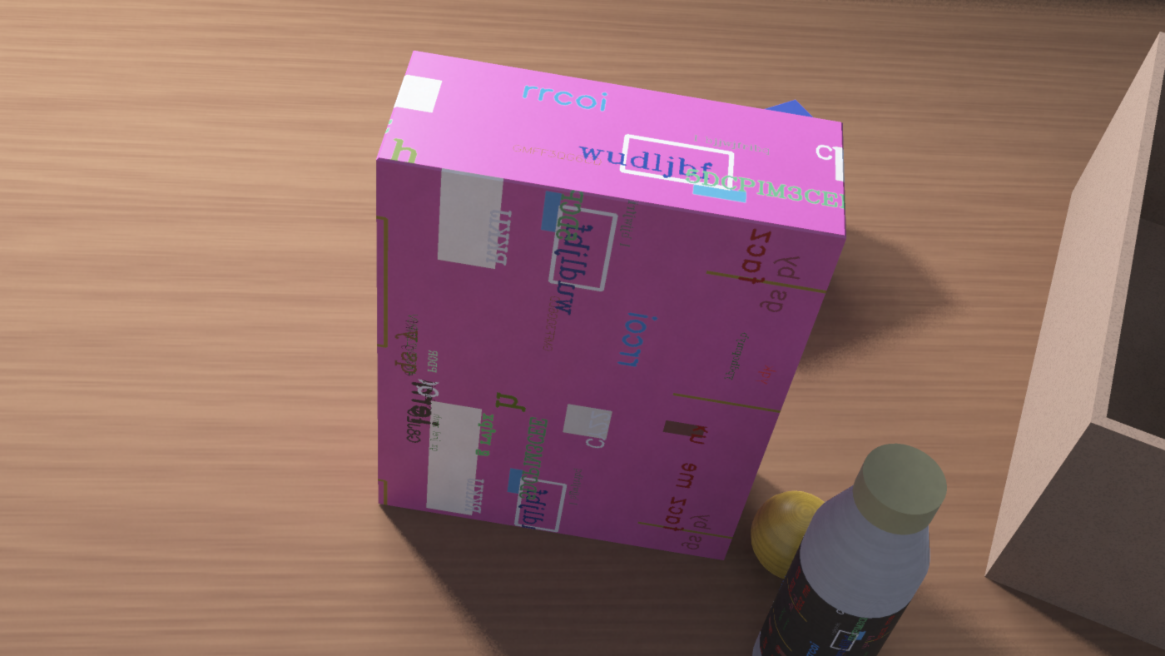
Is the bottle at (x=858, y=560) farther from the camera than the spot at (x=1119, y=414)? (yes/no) no
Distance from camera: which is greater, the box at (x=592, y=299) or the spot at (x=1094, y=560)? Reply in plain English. The spot at (x=1094, y=560) is the more distant one.
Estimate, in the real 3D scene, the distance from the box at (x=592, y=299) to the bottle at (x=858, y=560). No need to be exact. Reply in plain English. About 134 mm.
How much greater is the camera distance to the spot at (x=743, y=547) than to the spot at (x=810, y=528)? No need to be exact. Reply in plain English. About 110 mm further away.
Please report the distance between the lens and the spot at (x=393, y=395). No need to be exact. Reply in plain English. About 522 mm.
